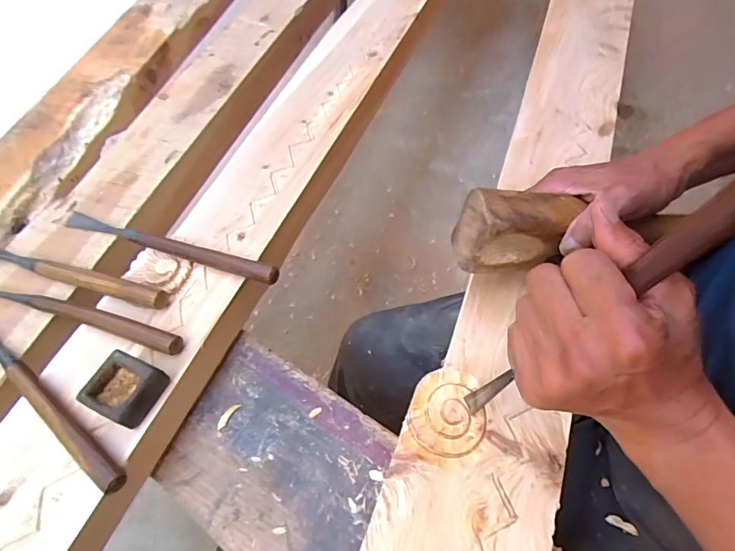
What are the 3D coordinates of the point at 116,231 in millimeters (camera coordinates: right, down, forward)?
(-262, -46, 446)

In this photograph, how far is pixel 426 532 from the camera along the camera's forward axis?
288mm

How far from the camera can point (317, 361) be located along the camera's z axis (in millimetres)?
983

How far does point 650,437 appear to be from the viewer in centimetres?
24.8

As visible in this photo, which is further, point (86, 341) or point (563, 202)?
point (86, 341)

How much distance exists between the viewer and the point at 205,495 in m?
0.360

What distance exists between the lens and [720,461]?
0.232m

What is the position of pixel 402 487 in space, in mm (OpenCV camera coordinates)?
(25, 151, 303)

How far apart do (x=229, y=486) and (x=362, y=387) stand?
0.616 feet

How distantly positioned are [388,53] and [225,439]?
21.07 inches

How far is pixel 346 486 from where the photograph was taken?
1.167ft

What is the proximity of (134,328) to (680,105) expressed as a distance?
1.812 meters

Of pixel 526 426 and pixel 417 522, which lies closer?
pixel 417 522

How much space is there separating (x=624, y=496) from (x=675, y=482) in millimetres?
138

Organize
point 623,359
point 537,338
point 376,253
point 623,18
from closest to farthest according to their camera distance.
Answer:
point 623,359 < point 537,338 < point 623,18 < point 376,253

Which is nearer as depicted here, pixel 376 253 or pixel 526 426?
pixel 526 426

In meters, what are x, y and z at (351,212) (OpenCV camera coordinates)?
(-0.045, -0.179, 1.222)

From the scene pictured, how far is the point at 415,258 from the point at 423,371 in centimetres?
66.6

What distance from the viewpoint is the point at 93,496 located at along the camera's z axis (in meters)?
0.314

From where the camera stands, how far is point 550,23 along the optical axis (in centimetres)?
64.0

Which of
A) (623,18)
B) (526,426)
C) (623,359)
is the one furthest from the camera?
(623,18)

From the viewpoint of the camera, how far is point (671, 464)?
0.246m

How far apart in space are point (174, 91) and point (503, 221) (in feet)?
1.655
